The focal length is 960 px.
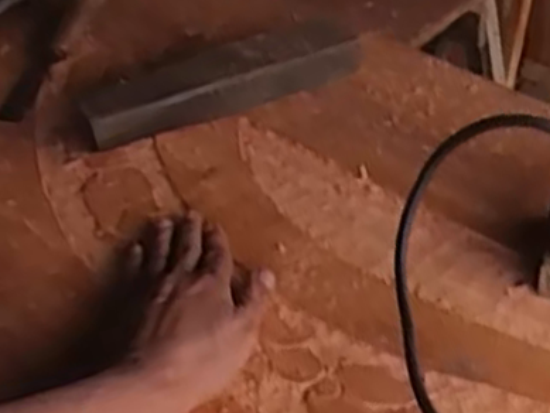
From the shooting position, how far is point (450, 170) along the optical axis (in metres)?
0.787

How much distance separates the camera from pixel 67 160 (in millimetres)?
811

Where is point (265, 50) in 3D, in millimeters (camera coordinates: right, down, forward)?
(-9, -144, 880)

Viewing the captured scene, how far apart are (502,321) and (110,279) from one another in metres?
0.279

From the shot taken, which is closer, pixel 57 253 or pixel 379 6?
pixel 57 253

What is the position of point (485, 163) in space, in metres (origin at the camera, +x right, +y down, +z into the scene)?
(0.176, -0.036, 0.794)

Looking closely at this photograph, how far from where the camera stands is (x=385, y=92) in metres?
0.863

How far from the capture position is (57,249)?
2.391 feet

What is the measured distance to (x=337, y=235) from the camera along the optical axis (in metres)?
0.732

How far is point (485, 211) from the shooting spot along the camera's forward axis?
74.9cm

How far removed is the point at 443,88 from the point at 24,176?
0.376m

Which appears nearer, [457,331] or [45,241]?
[457,331]

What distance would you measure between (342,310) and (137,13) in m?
0.440

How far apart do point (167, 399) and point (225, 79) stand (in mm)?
353

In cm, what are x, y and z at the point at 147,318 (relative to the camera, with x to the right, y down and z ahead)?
(-8.1, 7.2, 62.4)

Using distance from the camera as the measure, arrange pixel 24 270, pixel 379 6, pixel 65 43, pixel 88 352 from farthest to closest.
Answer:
pixel 379 6 → pixel 65 43 → pixel 24 270 → pixel 88 352

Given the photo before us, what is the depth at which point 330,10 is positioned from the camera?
3.291 feet

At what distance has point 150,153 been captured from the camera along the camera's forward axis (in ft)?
2.690

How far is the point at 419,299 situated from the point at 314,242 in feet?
0.307

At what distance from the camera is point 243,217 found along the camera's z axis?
749 mm

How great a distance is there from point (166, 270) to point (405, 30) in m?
0.469

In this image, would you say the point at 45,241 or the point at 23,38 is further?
the point at 23,38

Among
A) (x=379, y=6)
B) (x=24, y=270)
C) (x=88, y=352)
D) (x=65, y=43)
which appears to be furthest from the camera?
(x=379, y=6)
